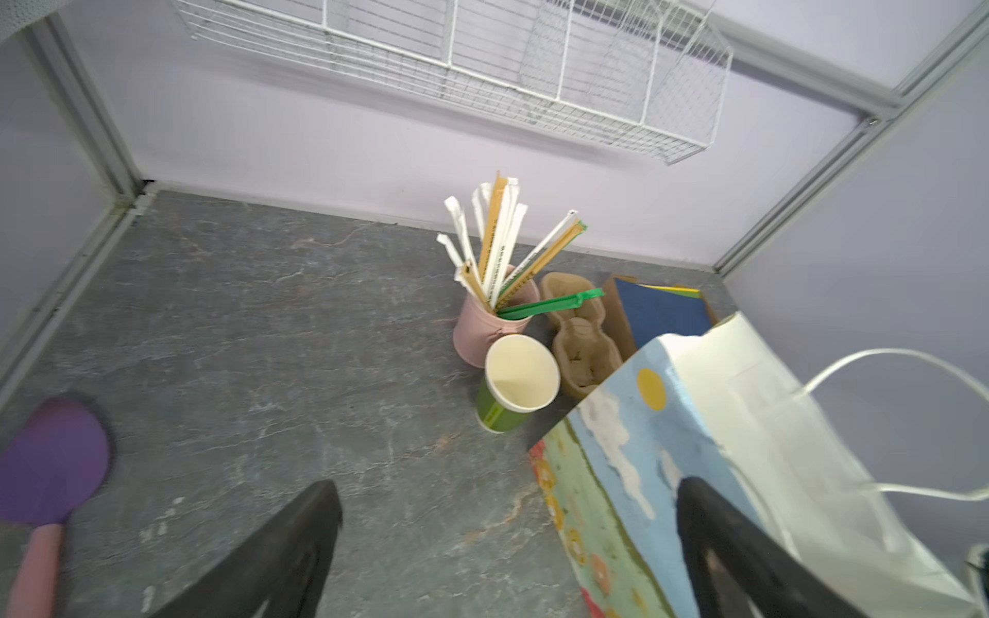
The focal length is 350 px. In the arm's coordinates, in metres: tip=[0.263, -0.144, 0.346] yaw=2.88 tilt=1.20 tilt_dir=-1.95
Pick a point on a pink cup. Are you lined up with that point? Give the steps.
Pink cup: at (479, 329)
Spot straight below the gripper: (395, 593)
Error right in the picture ≈ 0.053 m
Error up in the picture ≈ 0.247 m
Picture right, in the arm's axes = (cos(yaw), sin(yaw)) = (cos(2.88), sin(2.88)) = (-0.966, 0.259)
Picture up, in the arm's axes = (-sin(yaw), cos(yaw)) = (-0.259, -0.966)
Move = error right × picture right + error up × picture up = 0.053 × (-0.966, 0.259) + 0.247 × (-0.259, -0.966) = (-0.115, -0.225) m
Target = tip + move = (0.263, -0.144) + (-0.115, -0.225) = (0.148, -0.369) m
Length of the move = √((-0.115)² + (-0.225)²) = 0.253 m
Lined up (within 0.02 m)? 0.253 ≥ 0.02, so no
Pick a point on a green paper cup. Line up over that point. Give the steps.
Green paper cup: at (519, 387)
Spot straight below the gripper: (395, 593)
Error right in the picture ≈ 0.102 m
Error up in the picture ≈ 0.172 m
Picture right, in the arm's axes = (cos(yaw), sin(yaw)) = (cos(2.88), sin(2.88)) = (-0.966, 0.259)
Picture up, in the arm's axes = (-sin(yaw), cos(yaw)) = (-0.259, -0.966)
Move = error right × picture right + error up × picture up = 0.102 × (-0.966, 0.259) + 0.172 × (-0.259, -0.966) = (-0.143, -0.140) m
Target = tip + move = (0.263, -0.144) + (-0.143, -0.140) = (0.120, -0.284) m
Length of the move = √((-0.143)² + (-0.140)²) = 0.200 m
Lined up before moving (within 0.02 m)? 0.200 ≥ 0.02, so no
